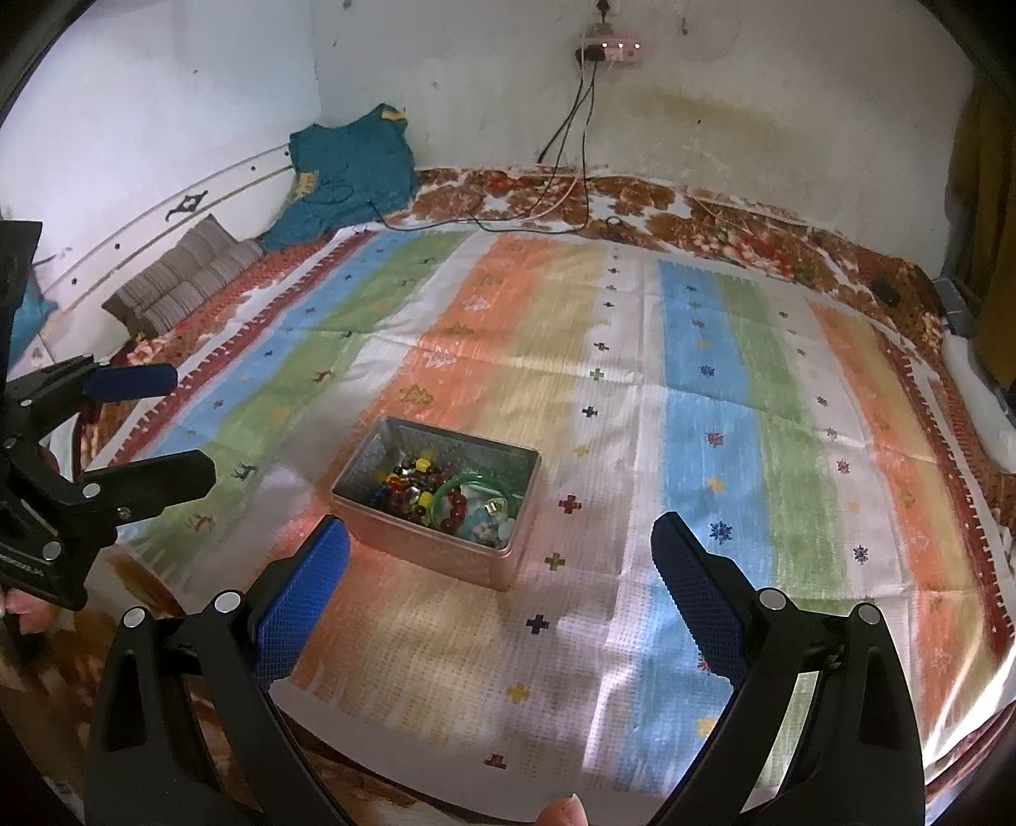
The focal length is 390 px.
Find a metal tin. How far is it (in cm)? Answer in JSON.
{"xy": [393, 440], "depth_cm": 34.5}
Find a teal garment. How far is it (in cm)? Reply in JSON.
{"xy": [361, 162], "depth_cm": 91.3}
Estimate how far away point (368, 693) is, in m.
0.206
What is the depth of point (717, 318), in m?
0.542
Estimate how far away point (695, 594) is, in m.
0.082
